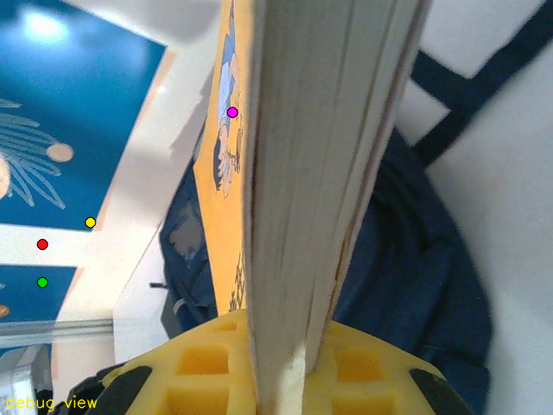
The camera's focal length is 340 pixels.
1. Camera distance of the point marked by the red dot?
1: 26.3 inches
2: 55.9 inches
1
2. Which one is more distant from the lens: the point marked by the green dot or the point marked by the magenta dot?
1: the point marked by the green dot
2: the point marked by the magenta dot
1
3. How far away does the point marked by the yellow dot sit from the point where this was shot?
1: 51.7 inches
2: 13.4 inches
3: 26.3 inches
3
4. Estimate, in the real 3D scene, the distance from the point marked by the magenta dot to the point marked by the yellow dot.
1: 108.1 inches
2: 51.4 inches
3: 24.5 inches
3
